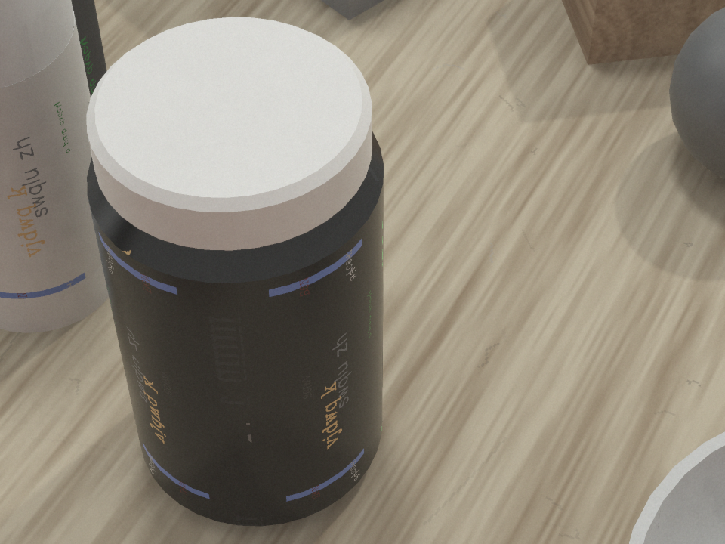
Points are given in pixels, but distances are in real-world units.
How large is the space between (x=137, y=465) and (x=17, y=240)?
0.07m

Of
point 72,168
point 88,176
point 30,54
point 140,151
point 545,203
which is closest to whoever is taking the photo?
point 140,151

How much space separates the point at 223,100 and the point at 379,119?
174 mm

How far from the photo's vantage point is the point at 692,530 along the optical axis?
13.43 inches

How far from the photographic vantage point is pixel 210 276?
0.29 meters

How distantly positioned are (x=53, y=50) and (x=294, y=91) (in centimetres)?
7.9

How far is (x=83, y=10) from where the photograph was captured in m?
0.43

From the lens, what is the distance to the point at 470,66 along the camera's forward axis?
0.49 meters

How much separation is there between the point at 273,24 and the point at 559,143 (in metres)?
0.17

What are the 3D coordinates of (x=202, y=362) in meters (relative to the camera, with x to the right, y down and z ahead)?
(-0.035, 0.020, 0.316)

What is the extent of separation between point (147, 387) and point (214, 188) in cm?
7.0

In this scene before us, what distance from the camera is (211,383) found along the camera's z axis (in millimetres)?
322

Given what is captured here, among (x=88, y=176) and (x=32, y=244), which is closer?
(x=88, y=176)

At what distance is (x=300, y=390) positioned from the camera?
32.7cm

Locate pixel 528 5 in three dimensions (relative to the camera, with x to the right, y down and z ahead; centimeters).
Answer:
(5.8, -9.3, 51.0)

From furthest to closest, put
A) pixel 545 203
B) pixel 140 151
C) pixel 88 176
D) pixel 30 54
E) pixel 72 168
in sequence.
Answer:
pixel 545 203
pixel 72 168
pixel 30 54
pixel 88 176
pixel 140 151

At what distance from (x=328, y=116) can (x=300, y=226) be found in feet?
0.08

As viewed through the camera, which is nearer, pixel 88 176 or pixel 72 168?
pixel 88 176

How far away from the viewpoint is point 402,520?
0.37 m

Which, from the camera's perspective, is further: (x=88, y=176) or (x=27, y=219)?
(x=27, y=219)

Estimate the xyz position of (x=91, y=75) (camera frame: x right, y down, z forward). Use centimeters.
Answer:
(-8.3, -6.0, 45.0)

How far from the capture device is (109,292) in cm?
32.6

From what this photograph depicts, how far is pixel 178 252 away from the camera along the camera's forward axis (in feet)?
0.97
